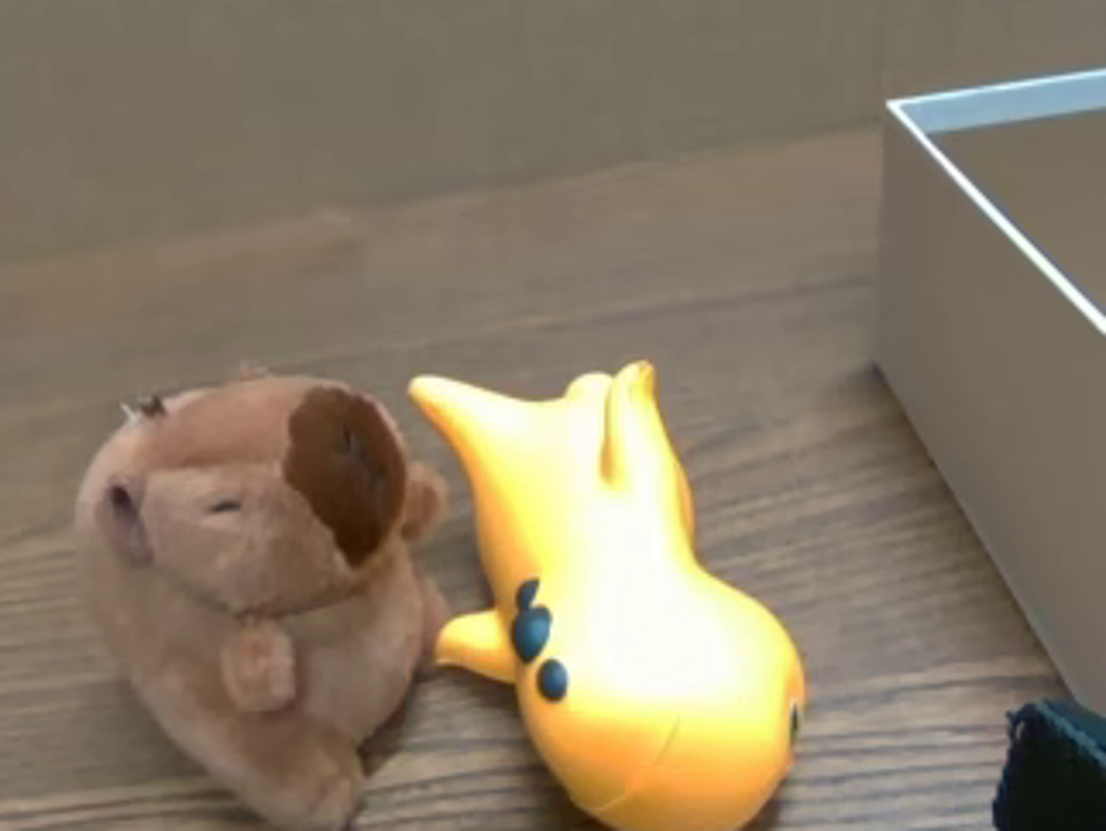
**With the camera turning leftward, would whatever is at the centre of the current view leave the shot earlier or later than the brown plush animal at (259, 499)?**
earlier

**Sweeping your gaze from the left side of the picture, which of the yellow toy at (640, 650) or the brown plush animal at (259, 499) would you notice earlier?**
the brown plush animal

